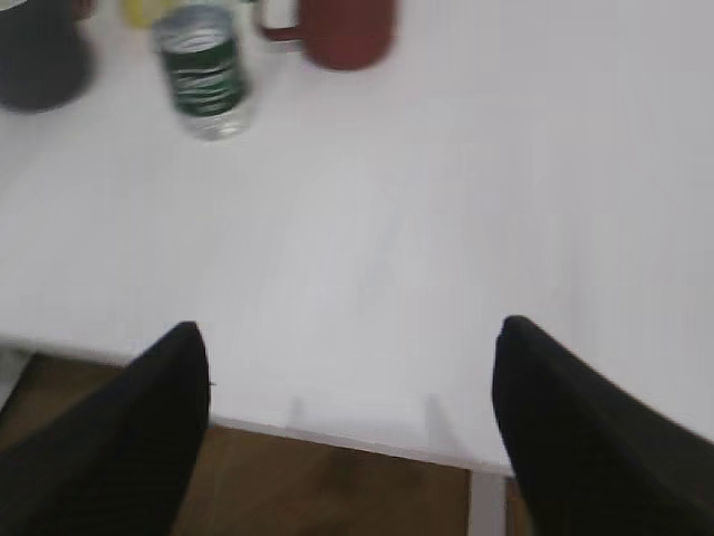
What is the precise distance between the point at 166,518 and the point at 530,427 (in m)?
0.067

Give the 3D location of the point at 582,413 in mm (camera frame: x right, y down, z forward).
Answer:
(33, 24, 81)

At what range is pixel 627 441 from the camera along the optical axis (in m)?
0.073

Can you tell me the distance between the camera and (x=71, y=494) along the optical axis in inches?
2.61

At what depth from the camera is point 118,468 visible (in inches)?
3.12

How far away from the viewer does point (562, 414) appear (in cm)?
8.7

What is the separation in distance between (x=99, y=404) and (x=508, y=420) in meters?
0.076

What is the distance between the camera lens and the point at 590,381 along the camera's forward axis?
0.090m

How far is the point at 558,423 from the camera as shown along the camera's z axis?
0.088 m

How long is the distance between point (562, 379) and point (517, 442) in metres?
0.024

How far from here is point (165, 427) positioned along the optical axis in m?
0.097

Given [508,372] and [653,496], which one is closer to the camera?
[653,496]

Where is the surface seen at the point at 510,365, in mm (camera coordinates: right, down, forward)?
(30, 23, 109)

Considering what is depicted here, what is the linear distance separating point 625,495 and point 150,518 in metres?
0.072

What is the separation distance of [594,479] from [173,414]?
0.230 ft

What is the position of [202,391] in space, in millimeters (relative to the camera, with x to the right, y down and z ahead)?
(-33, 30, 116)

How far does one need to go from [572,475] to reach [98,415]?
0.235 feet

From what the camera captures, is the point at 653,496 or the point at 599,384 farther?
the point at 599,384

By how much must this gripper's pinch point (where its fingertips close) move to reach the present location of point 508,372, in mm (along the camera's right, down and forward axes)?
(31, 0, -11)

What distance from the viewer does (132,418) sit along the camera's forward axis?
0.277ft

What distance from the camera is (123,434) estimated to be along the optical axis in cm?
8.1

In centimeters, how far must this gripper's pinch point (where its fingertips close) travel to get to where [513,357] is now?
3.4
